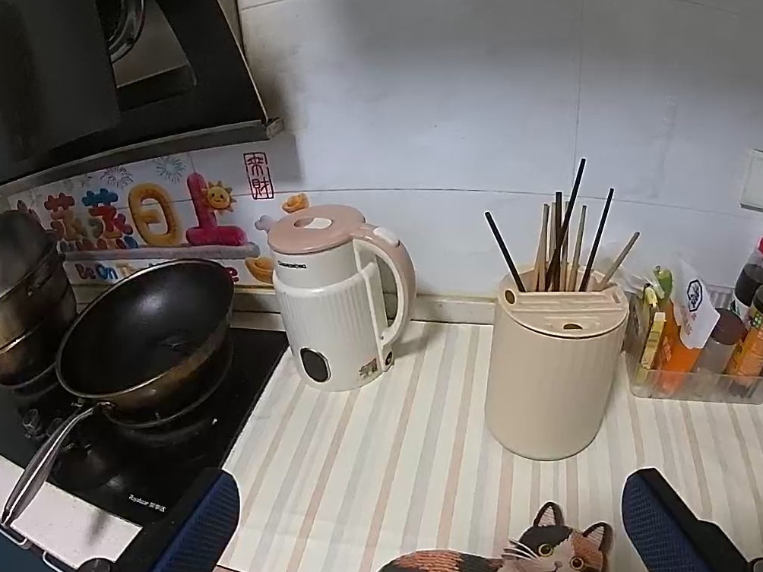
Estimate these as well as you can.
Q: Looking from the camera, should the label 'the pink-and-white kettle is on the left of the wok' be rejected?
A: Yes.
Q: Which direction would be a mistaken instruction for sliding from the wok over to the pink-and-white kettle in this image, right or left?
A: Left.
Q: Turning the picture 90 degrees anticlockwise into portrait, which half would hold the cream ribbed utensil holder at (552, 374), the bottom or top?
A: Top.
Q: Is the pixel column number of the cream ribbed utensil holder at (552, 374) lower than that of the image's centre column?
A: No.
